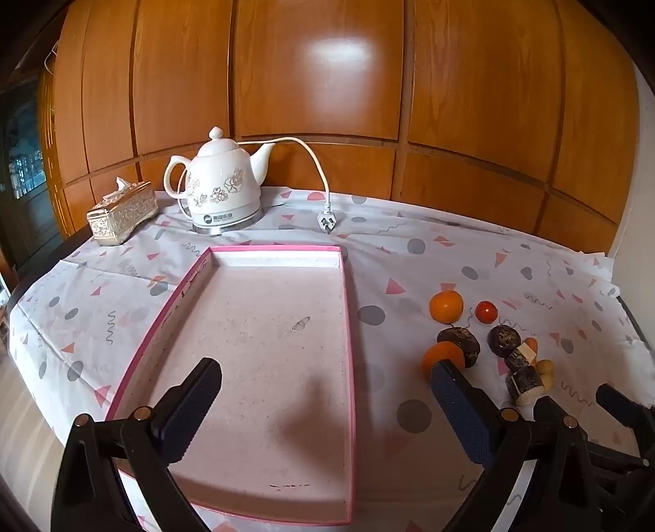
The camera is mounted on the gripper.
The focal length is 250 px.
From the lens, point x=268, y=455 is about 14.6 centimeters away.
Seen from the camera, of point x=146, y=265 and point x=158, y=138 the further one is point x=158, y=138.
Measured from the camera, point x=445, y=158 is 43.7 centimeters away.
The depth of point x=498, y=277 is 35.2 centimeters.
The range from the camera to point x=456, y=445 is 15.0 centimeters.
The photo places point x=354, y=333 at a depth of 24.6 centimeters.
